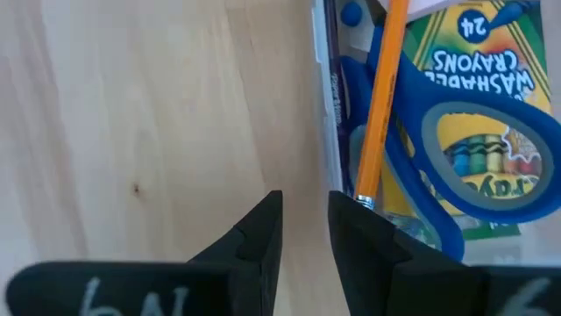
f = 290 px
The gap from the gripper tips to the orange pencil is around 8.6 cm.
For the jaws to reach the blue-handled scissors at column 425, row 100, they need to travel 5.2 cm right, 3.7 cm up and 2.6 cm forward.
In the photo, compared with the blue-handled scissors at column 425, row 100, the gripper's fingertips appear lower.
